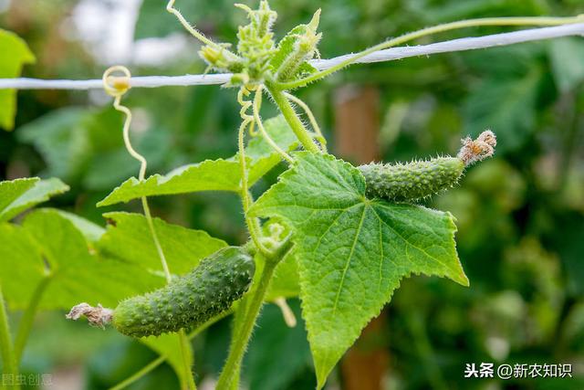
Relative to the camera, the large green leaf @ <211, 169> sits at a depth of 401 mm.
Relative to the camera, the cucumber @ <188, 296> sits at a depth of 375 mm.
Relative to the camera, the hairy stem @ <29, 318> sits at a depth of 480 mm.
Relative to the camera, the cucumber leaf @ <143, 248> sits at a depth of 451 mm.
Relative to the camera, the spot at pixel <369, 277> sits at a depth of 364 mm.
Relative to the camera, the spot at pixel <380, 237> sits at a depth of 372 mm.
